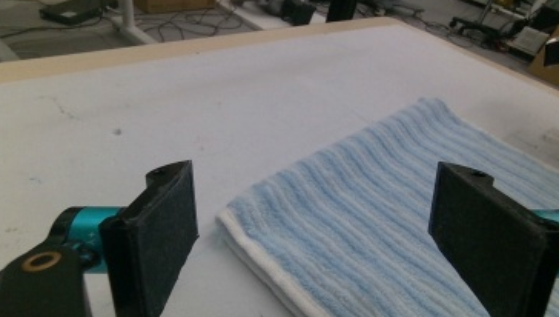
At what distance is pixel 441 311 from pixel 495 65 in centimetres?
47.6

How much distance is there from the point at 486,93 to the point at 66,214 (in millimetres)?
468

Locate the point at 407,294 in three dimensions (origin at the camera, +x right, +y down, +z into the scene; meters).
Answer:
(0.067, 0.071, 0.172)

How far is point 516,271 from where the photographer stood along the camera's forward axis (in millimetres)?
66

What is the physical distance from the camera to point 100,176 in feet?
0.65

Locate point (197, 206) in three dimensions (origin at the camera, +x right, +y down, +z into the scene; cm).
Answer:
(-4.8, 2.8, 19.3)

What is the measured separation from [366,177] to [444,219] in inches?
5.73

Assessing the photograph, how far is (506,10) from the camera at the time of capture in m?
3.44

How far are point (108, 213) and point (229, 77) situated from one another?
259mm

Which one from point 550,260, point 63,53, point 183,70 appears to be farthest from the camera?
point 63,53

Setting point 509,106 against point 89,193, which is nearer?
point 89,193

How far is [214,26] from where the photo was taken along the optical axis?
2.17 meters

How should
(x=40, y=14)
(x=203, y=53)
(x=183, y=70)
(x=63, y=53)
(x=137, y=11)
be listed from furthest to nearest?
(x=137, y=11) > (x=40, y=14) > (x=63, y=53) > (x=203, y=53) > (x=183, y=70)

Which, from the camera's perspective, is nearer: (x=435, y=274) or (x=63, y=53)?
(x=435, y=274)

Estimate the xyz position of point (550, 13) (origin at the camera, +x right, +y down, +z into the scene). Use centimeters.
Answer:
(243.6, -130.5, 299.4)

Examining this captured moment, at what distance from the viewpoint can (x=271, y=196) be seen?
0.20m

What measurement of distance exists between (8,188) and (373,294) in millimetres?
202

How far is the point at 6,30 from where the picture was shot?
1.62 meters

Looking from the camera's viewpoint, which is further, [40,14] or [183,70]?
[40,14]

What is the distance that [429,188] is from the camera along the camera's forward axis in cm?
24.4

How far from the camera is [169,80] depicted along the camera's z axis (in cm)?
29.6

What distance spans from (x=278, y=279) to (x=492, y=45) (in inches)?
146.02

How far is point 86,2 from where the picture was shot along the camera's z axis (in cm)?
194.8
